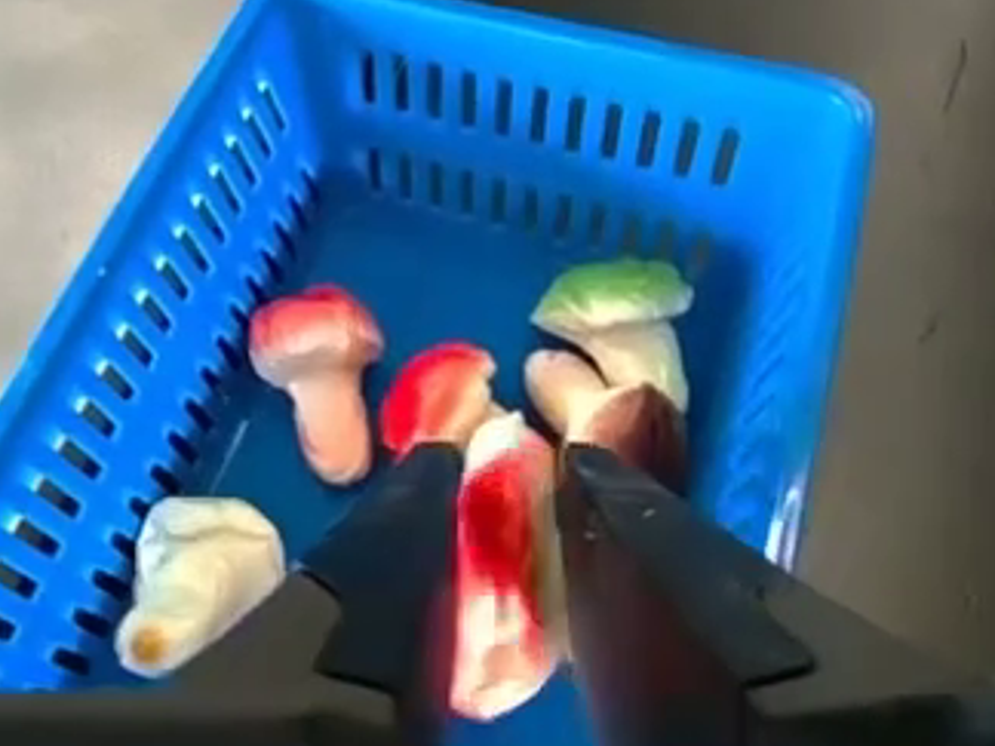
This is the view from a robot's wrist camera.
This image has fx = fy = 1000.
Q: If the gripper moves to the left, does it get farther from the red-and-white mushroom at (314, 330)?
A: No.
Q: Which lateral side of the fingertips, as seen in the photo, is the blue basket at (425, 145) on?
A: Left.
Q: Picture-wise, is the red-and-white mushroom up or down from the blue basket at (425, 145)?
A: Down.
